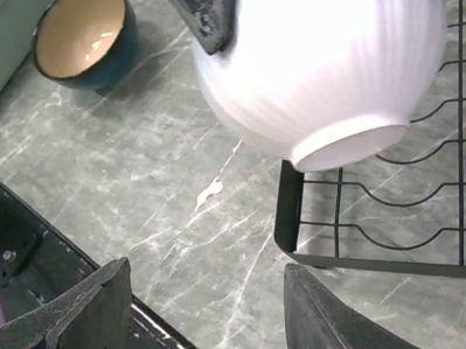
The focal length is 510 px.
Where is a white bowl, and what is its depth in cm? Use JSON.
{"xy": [315, 83], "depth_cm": 19.4}
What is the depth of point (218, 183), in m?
0.487
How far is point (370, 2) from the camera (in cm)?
18.4
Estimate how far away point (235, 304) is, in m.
0.444
